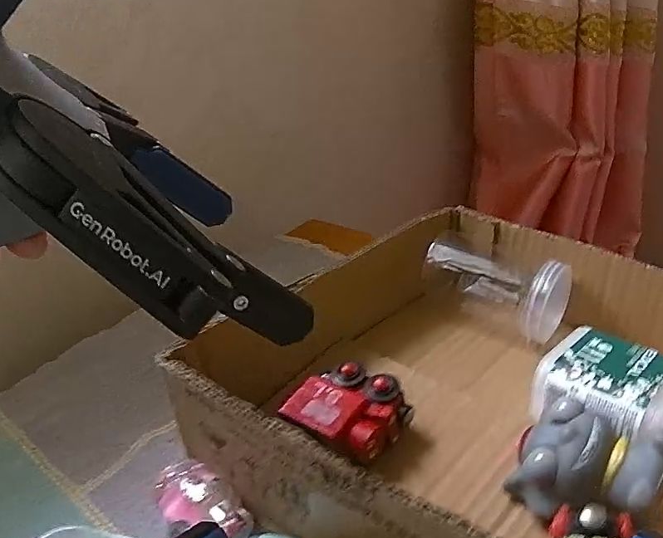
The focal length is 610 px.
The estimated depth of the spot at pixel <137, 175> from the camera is 18.6 cm.
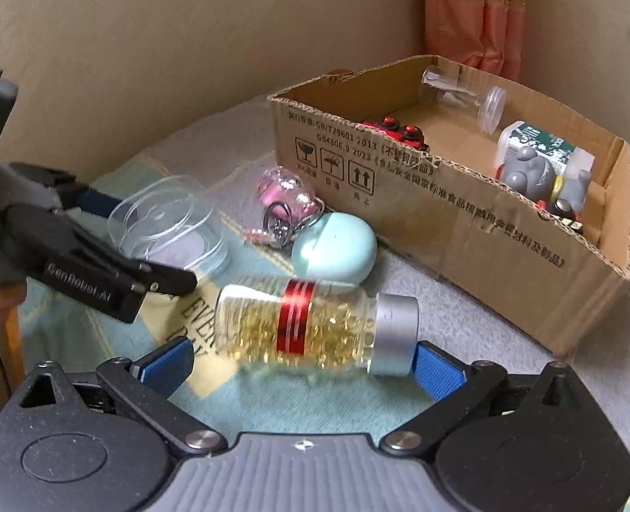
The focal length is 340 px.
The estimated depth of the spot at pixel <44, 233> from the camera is 12.3 cm.
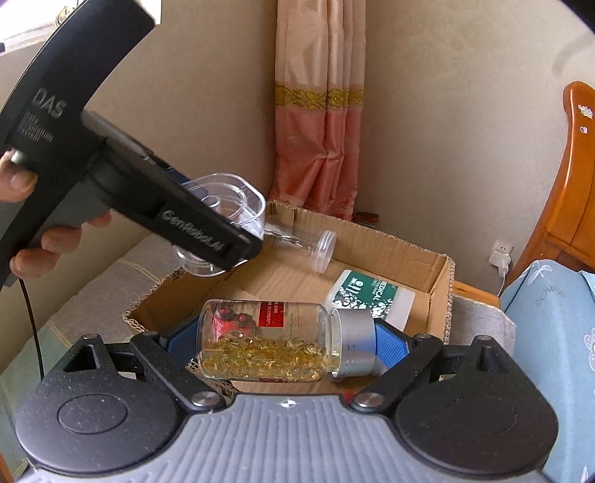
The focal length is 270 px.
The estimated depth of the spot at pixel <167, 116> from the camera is 42.8 cm.
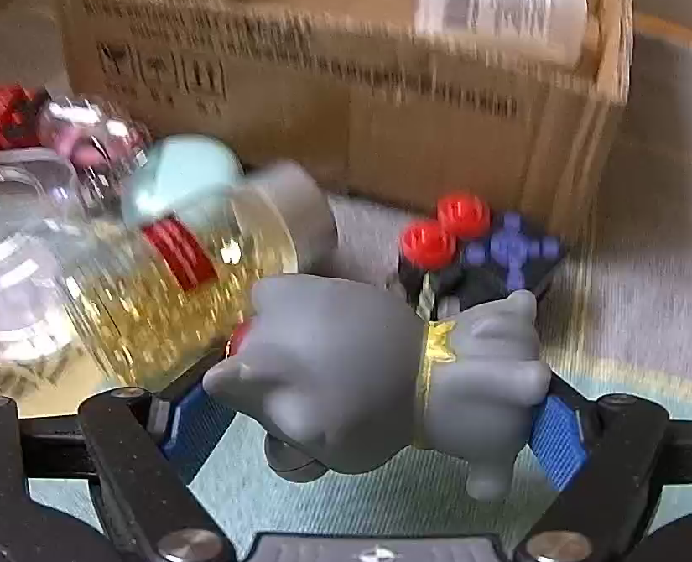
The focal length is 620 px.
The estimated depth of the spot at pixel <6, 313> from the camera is 19.6 cm.
